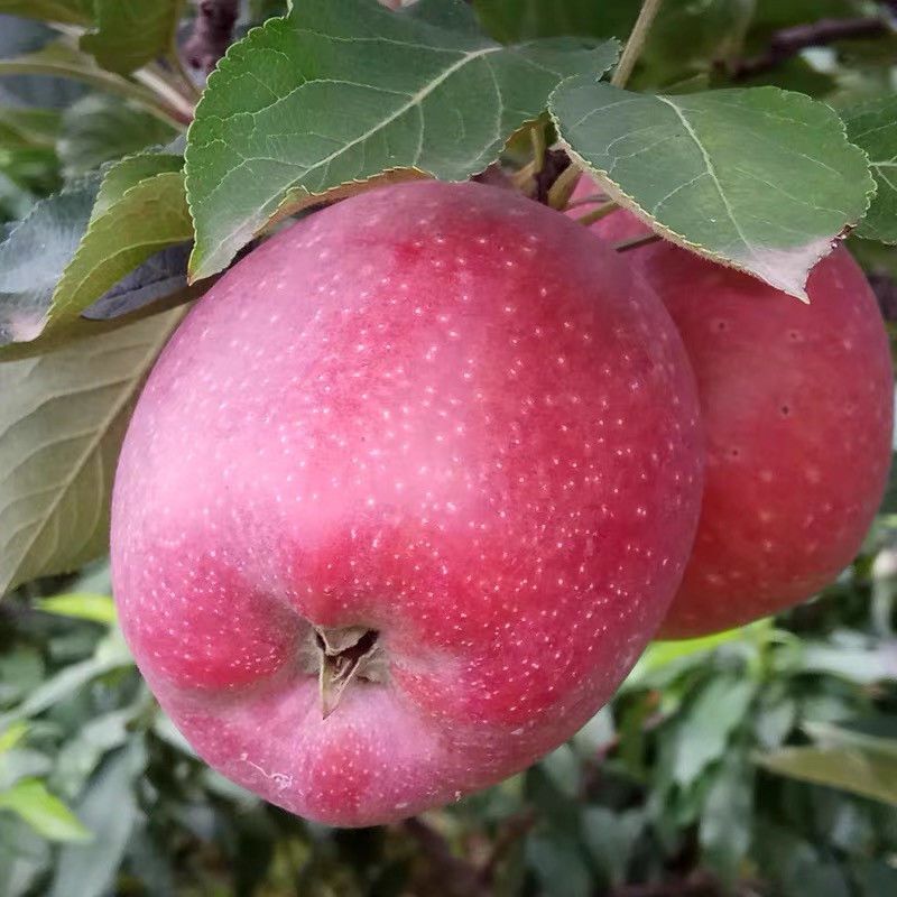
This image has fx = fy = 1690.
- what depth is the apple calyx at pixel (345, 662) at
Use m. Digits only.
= 0.220
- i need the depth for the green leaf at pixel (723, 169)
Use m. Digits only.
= 0.206
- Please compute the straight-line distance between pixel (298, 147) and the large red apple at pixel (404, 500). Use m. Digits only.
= 0.046
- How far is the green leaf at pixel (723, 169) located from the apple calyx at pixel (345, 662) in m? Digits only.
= 0.079
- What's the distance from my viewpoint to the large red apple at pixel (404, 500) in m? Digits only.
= 0.204
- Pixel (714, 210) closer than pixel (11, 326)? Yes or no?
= yes
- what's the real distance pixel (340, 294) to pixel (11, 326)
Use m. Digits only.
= 0.051
